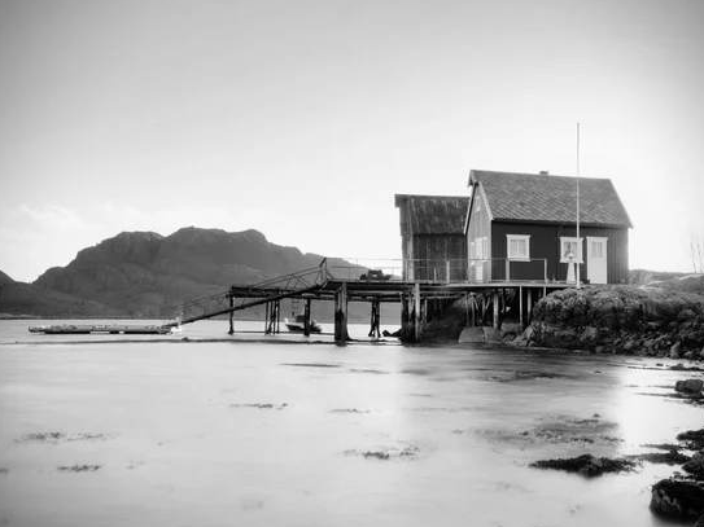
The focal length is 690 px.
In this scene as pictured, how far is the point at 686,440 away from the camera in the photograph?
12.0 m

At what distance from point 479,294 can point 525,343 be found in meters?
10.7

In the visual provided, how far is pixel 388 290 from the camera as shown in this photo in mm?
49809

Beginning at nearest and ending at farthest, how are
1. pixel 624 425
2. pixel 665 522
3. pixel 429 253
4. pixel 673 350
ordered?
pixel 665 522 < pixel 624 425 < pixel 673 350 < pixel 429 253

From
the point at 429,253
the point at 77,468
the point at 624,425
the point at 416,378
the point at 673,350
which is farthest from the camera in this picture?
the point at 429,253

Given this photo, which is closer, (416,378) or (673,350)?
(416,378)

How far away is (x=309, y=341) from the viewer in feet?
184

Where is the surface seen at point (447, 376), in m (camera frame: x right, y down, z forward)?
(3.44, 4.04, 24.80)

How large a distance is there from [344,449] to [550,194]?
1459 inches

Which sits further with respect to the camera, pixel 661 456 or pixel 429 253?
pixel 429 253

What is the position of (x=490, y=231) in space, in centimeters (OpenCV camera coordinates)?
(869, -203, 4319)

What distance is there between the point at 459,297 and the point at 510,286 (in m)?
11.2

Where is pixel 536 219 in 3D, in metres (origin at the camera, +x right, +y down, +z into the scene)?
(11.51, -2.75, 43.04)

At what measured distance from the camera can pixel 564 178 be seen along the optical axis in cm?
4794

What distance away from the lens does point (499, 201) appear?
44.0 metres

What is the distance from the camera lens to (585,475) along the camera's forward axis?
32.1ft

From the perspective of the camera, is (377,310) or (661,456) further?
(377,310)

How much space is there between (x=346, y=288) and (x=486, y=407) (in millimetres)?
31785

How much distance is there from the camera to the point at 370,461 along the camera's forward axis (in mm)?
11097

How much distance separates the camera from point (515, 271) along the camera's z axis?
43258 millimetres

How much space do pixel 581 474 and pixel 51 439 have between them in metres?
9.34

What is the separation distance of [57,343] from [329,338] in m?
24.9

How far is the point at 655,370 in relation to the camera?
2541 cm
